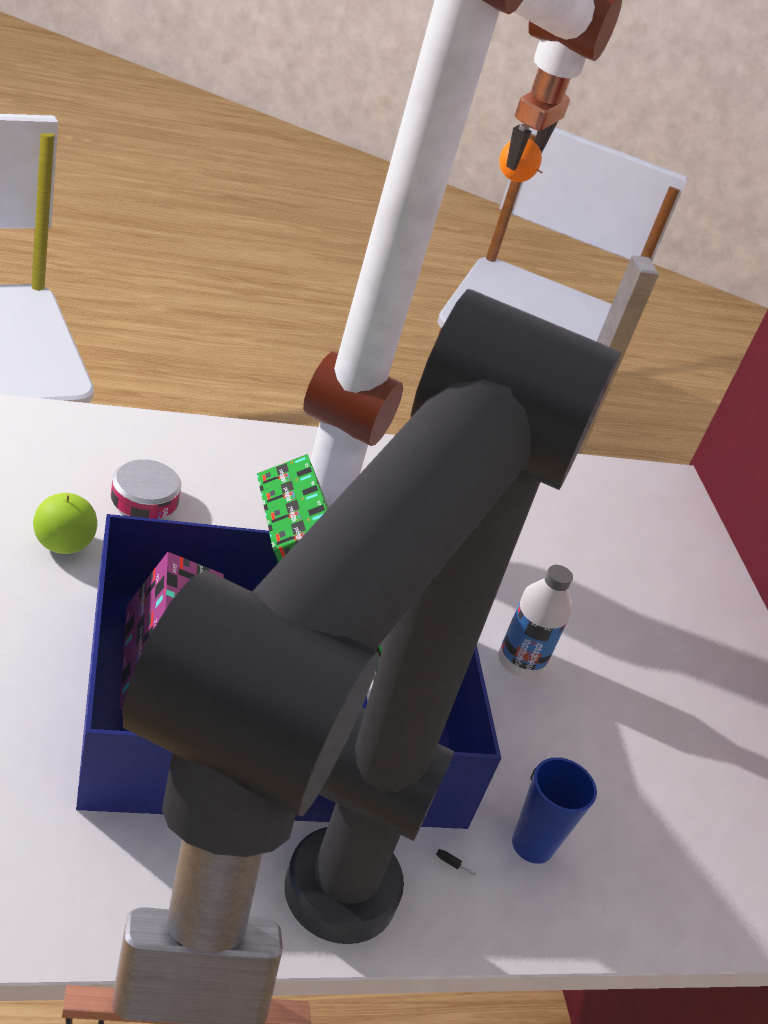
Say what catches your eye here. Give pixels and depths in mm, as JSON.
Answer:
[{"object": "plug", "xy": [453, 861], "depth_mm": 1229}, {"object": "cup", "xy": [547, 818], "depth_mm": 1204}]

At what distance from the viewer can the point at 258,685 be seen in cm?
53.9

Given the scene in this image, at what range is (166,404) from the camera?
10.584 feet

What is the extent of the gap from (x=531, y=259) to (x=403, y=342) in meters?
0.87

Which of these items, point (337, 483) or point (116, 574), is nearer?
point (116, 574)

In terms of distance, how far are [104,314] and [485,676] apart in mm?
2351

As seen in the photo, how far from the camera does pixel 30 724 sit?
4.083ft

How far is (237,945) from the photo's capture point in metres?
0.62

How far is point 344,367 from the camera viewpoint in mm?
1437

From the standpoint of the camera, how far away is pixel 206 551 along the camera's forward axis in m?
1.38

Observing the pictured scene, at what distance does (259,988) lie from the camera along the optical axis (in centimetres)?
62.2

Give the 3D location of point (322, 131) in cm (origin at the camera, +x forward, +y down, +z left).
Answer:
(474.0, -148.1, 23.9)

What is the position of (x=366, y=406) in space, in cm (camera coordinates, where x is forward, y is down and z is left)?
(144.3, -12.5, 2.1)

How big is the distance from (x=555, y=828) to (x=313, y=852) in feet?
0.80

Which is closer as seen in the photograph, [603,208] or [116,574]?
[116,574]

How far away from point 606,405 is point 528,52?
1.43m

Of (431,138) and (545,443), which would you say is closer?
(545,443)

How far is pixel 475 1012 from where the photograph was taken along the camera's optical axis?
212.5 centimetres
